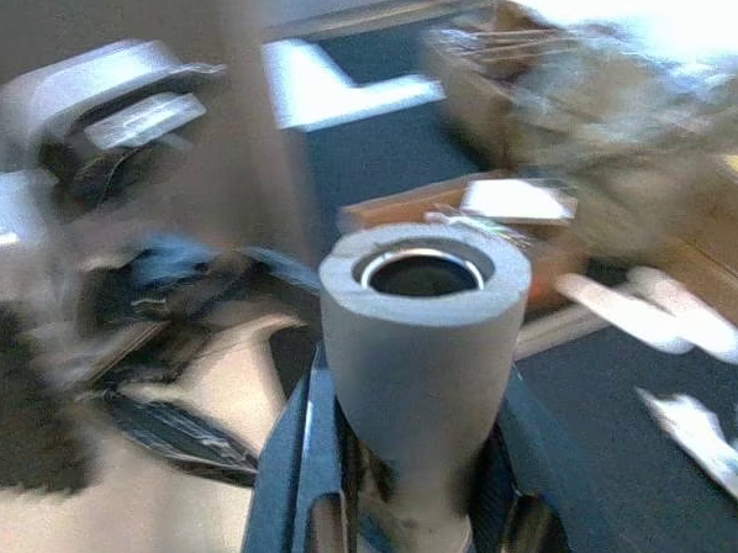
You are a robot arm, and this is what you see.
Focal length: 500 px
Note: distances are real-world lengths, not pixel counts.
What is the direct line distance between the spot at pixel 469,196 and the spot at pixel 312,511?
=> 126.4 centimetres
Length of the straight line joining the spot at pixel 409,309 and the spot at pixel 449,431?
=> 2.1 centimetres
Seen from the camera, which is farther off, the spot at pixel 469,196 or the spot at pixel 458,382?
=> the spot at pixel 469,196
The spot at pixel 465,420 is how far from the spot at pixel 458,382?
=> 0.8 centimetres
Where along the depth axis is the spot at pixel 409,309, counting from the camera?
=> 6.1 centimetres
distance from camera to the spot at pixel 465,420?
=> 7.0 centimetres
How far from the camera would you say the spot at pixel 449,431 is?
=> 7.0 centimetres
